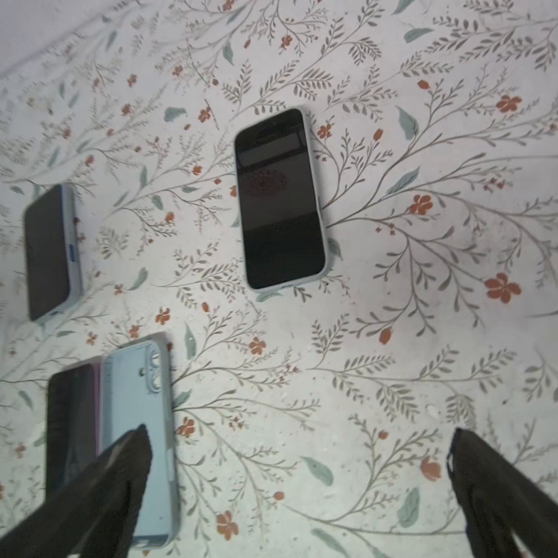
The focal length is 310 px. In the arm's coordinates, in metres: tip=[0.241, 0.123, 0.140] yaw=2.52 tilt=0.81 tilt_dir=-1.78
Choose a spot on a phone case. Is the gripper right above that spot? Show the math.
Phone case: pixel (136, 375)
Spot straight below the gripper: (375, 399)
Error right in the image ≈ -0.217 m
Error up in the image ≈ 0.012 m
Image right, in the arm's axes = (cos(yaw), sin(yaw)) = (cos(2.52), sin(2.52)) = (-0.813, 0.582)
Image up, in the arm's axes = (-sin(yaw), cos(yaw)) = (-0.582, -0.813)
Move = error right × image right + error up × image up = -0.217 × (-0.813, 0.582) + 0.012 × (-0.582, -0.813) = (0.169, -0.136) m
New position = tip + move = (0.241, 0.123) + (0.169, -0.136) = (0.410, -0.013) m
Length of the move = √(0.169² + (-0.136)²) = 0.217 m
Lined up (within 0.02 m)? 0.217 ≥ 0.02, so no
